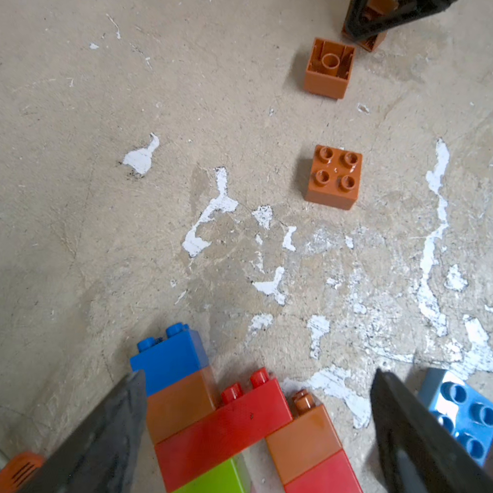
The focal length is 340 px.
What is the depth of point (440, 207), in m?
0.230
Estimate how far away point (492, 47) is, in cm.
27.9
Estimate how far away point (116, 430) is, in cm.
7.6
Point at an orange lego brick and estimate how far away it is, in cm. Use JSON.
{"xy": [303, 443], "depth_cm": 15.5}
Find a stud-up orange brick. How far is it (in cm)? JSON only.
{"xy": [337, 165], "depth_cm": 22.0}
